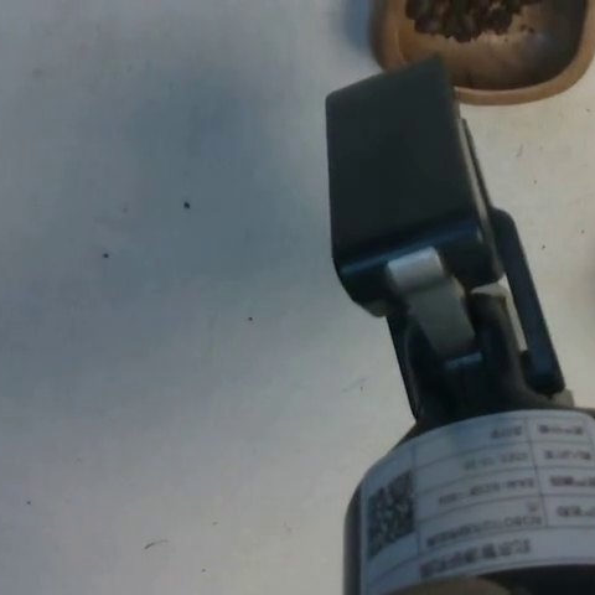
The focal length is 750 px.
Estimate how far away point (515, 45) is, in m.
0.265
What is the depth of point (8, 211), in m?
0.302
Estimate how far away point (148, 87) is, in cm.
27.3
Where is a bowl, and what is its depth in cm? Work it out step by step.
Location: (531, 62)
Opposite edges: (374, 52), (594, 52)
Apparent size = 594 − 374 = 220 px
True size ≈ 7.5 cm
Distance from the camera = focal length × true size / apparent size = 750 × 7.5 / 220 = 25.6 cm
